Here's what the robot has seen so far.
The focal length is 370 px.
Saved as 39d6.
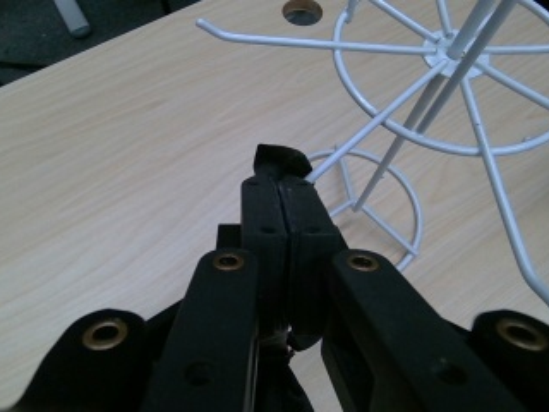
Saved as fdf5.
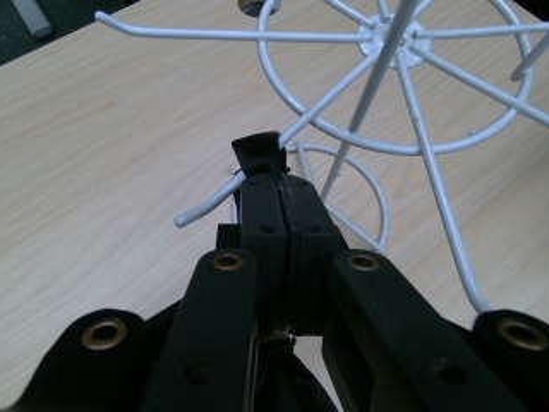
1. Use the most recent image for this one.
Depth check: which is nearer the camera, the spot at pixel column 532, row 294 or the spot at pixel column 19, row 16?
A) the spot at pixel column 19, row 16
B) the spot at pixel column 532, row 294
B
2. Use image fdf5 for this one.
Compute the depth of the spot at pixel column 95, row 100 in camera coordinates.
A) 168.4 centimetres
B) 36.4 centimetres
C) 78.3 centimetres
B
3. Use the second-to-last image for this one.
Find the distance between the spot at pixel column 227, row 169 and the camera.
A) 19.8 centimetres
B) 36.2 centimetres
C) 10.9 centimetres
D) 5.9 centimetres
B
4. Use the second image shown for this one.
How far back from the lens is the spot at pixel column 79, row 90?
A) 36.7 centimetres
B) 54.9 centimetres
A
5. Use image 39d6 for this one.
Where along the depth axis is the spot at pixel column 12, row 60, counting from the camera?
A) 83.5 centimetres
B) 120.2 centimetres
B
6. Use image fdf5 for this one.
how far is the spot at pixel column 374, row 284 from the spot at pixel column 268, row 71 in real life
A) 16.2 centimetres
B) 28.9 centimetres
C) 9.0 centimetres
C
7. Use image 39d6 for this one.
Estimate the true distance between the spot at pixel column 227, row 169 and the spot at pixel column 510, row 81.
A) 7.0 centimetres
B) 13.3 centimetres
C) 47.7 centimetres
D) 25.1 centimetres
D
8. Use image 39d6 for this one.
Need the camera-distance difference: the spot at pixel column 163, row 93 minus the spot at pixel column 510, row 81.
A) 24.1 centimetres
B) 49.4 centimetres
A
